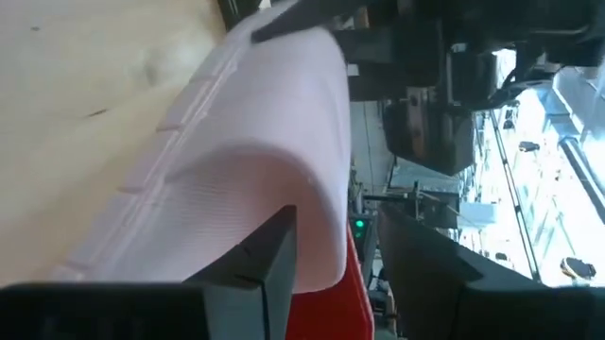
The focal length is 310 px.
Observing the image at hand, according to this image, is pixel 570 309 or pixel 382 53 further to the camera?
pixel 382 53

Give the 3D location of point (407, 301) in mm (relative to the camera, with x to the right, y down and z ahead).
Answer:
(28, 35, 80)

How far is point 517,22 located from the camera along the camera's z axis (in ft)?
0.45

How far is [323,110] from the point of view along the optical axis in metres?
0.11

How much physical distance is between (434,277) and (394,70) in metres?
0.12

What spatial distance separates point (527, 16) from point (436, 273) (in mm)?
132

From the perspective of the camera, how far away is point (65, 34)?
0.29 meters

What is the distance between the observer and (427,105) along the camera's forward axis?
0.571 feet

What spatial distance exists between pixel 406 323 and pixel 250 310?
0.142ft

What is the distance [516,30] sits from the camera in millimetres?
139

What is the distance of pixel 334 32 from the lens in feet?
0.47

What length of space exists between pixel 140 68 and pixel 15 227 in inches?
8.24

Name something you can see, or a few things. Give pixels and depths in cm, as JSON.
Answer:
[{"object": "wide strap", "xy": [284, 132], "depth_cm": 8.8}]

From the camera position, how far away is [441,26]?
0.461ft

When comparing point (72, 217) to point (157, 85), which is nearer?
point (72, 217)

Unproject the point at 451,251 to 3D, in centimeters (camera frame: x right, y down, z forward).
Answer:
(3.4, 1.9, 7.0)

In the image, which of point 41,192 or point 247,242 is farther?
point 41,192

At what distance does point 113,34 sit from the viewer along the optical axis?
0.34 meters
